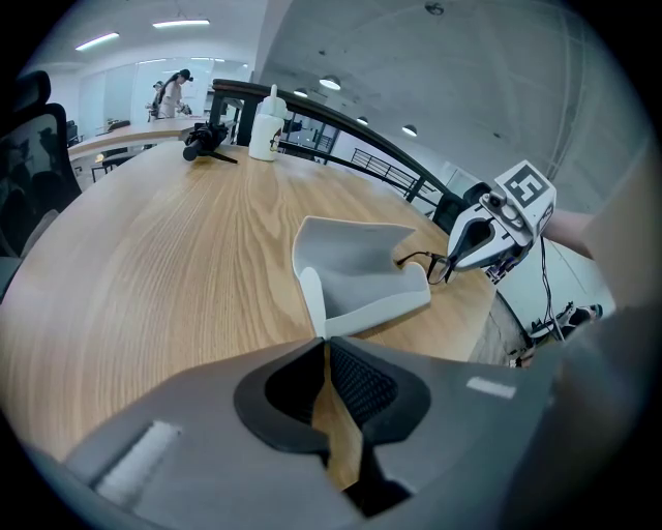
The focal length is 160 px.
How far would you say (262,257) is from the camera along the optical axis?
6.06 inches

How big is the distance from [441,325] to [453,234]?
0.148 m

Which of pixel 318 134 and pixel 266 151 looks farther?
pixel 318 134

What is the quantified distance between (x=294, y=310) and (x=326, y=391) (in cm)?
7.0

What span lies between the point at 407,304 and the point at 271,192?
280 mm

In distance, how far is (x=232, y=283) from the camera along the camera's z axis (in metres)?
0.121

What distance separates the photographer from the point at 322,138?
4.918 meters

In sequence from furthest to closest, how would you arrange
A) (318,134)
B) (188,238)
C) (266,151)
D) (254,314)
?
(318,134)
(266,151)
(188,238)
(254,314)

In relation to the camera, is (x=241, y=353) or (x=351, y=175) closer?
(x=241, y=353)

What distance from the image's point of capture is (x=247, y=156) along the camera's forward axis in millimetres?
396

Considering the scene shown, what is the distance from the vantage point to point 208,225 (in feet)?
0.510

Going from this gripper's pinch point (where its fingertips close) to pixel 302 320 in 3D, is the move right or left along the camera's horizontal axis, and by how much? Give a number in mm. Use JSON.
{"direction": "left", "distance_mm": 27}

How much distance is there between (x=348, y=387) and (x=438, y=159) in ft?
19.656

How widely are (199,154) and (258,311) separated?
1.280 ft

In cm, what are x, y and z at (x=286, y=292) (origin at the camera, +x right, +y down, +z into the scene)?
(-3.6, 3.0, 13.5)

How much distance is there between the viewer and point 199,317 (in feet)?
0.298

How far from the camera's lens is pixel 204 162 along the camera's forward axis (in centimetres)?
28.1

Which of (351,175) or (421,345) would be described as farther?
(351,175)

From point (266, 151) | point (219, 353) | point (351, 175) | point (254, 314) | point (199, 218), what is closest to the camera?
point (219, 353)

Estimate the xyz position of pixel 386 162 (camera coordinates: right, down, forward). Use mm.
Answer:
(2356, -3771, 5302)

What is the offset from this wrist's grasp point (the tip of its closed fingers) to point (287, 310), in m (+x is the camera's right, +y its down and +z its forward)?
(-0.040, -0.011, 0.014)

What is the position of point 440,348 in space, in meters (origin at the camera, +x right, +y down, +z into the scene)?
(0.134, 0.106, 0.145)

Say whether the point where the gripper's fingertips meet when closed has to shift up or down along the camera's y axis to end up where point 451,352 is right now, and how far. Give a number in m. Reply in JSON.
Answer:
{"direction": "down", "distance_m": 0.063}

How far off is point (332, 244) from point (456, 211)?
921mm

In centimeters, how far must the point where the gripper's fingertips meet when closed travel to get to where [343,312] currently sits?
3.1

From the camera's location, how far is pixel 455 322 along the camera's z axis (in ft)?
0.619

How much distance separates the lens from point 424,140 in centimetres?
372.7
